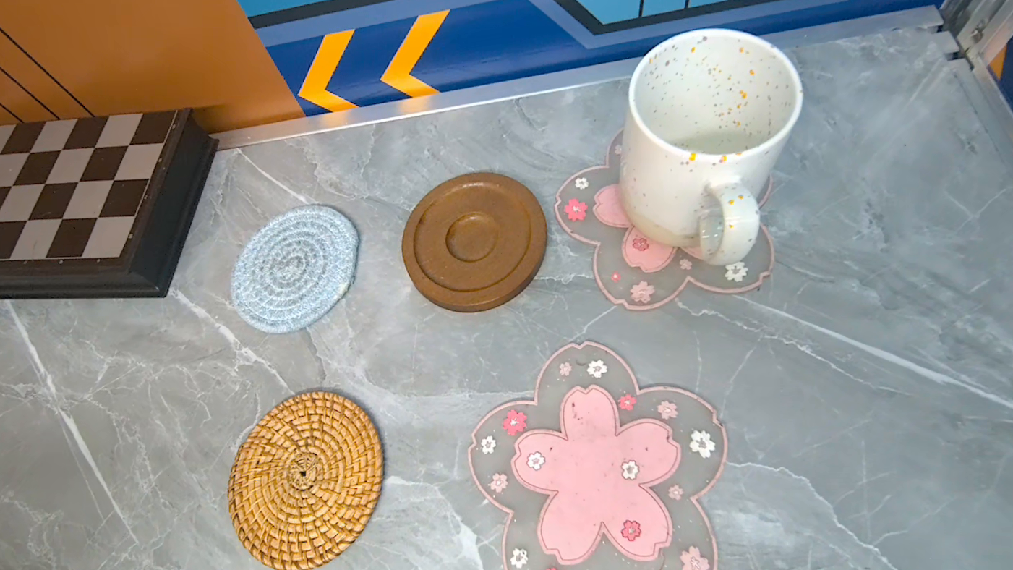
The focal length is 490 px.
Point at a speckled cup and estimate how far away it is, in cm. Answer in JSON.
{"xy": [708, 137], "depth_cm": 34.3}
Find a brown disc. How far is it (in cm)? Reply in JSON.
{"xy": [471, 240], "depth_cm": 36.8}
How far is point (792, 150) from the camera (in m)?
0.36
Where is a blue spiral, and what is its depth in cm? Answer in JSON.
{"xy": [296, 267], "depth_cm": 38.5}
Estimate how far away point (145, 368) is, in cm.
38.2
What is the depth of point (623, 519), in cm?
28.5
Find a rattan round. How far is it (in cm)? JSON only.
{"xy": [304, 484], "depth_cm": 32.0}
